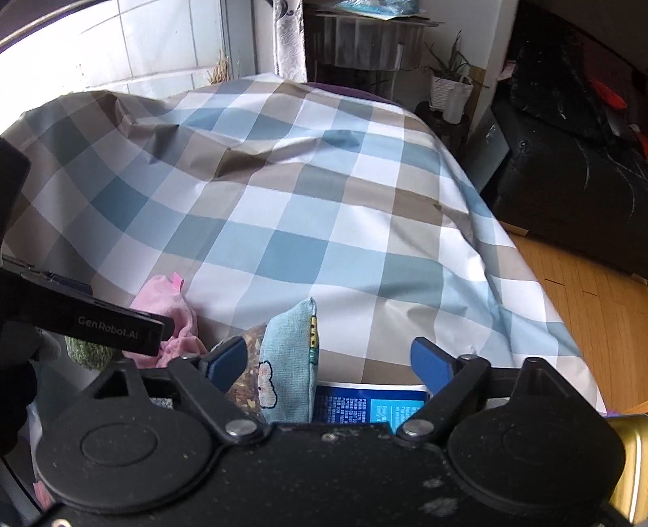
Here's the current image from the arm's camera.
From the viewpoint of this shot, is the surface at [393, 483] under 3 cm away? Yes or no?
no
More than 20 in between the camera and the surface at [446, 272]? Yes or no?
no
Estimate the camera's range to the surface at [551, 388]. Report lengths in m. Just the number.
0.067
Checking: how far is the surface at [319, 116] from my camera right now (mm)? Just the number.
488
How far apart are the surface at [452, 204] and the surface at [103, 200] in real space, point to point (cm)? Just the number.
47.3
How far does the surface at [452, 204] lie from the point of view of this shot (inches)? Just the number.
15.5
